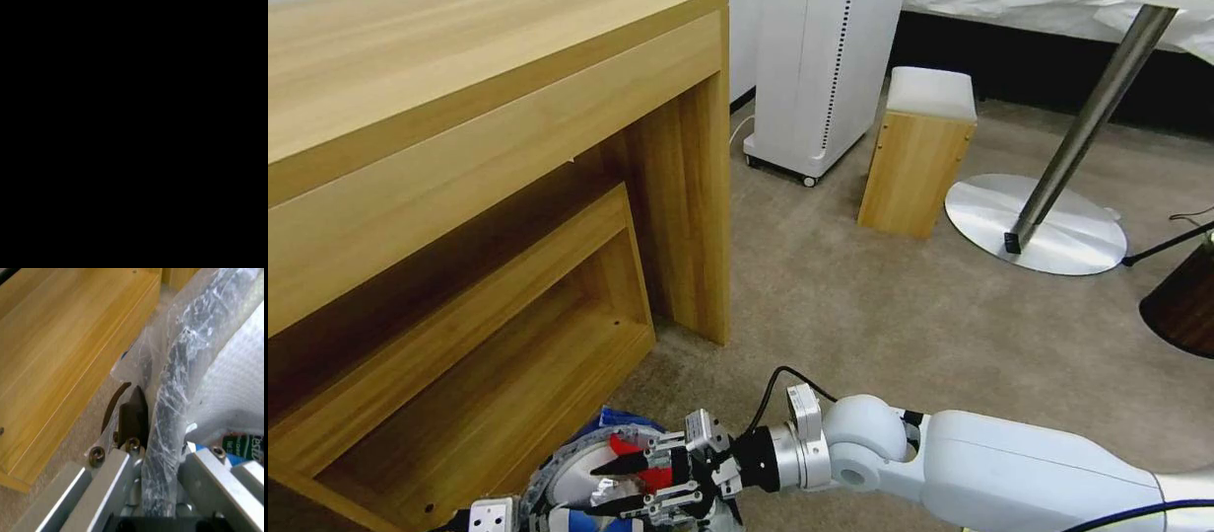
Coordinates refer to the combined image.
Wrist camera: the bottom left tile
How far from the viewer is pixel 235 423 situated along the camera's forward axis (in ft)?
0.47

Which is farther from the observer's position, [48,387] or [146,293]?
[146,293]

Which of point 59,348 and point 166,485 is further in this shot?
point 59,348

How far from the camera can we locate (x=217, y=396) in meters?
0.12

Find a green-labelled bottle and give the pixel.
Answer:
(255,447)

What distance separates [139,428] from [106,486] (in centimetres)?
4.5

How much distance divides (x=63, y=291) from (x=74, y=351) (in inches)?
6.96

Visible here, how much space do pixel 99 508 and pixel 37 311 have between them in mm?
514

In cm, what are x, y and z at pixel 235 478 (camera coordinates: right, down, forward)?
(4.3, 2.5, 7.6)

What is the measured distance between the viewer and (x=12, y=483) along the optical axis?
0.33m

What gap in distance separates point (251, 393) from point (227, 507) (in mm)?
75

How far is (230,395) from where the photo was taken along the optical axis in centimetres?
12.1

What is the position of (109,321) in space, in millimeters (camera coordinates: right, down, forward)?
(-58, -149, 455)

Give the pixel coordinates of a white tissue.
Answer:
(251,389)

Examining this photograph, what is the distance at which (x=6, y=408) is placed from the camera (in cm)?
36.3

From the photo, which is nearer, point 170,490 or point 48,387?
point 170,490

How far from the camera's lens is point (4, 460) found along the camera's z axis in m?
0.32

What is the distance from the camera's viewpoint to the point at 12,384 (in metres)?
0.39

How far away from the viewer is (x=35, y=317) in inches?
18.20

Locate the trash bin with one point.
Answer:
(167,378)
